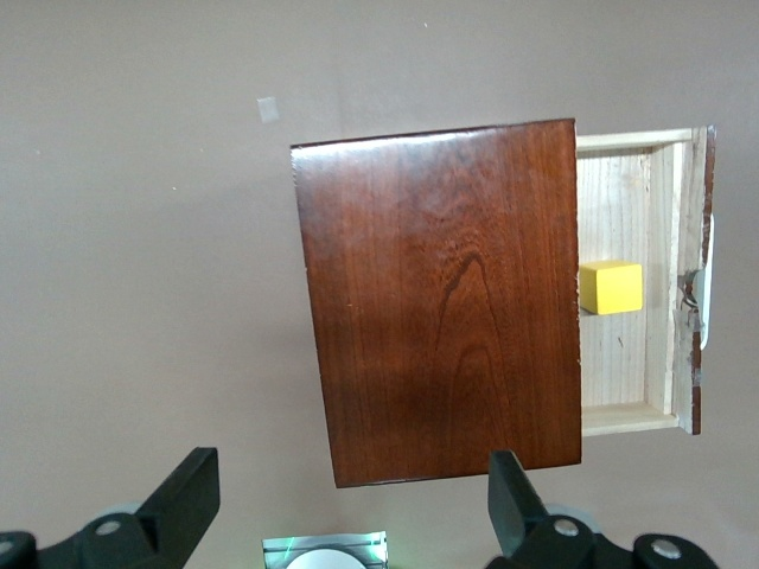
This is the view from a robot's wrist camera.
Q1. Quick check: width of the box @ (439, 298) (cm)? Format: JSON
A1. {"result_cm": 39.6}

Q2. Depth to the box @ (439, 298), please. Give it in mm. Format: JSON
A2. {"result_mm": 437}

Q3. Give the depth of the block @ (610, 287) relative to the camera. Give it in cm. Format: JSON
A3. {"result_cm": 47.7}

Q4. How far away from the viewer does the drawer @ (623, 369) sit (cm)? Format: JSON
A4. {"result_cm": 54.7}

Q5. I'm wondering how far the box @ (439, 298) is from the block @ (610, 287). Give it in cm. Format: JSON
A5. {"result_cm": 18.8}

